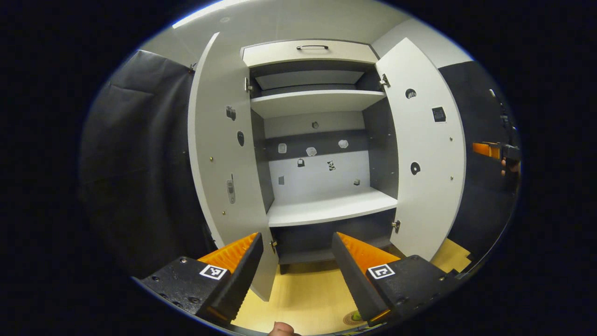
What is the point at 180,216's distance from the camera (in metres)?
0.491

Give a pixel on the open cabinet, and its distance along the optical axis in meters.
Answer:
[322,140], 0.673 meters

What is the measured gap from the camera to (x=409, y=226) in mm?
348

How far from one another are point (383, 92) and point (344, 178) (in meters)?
0.473

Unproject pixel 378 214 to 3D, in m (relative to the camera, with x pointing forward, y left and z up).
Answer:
(0.595, -0.379, -0.235)

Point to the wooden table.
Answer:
[298,298]

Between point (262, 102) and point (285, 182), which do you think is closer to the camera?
point (262, 102)

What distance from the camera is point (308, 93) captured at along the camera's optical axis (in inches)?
16.20

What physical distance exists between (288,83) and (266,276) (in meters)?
0.840

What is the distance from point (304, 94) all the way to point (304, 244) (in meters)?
0.649

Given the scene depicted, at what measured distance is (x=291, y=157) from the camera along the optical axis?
0.683 m

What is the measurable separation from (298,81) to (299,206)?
631 millimetres

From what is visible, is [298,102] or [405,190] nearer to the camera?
[405,190]

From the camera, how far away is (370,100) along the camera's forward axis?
18.73 inches

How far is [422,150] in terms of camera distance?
0.286 metres

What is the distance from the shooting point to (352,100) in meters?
0.485

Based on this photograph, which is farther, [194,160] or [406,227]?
[406,227]

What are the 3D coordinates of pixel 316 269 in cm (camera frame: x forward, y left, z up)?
(52.7, -8.6, -50.7)

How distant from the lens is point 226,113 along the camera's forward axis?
245mm
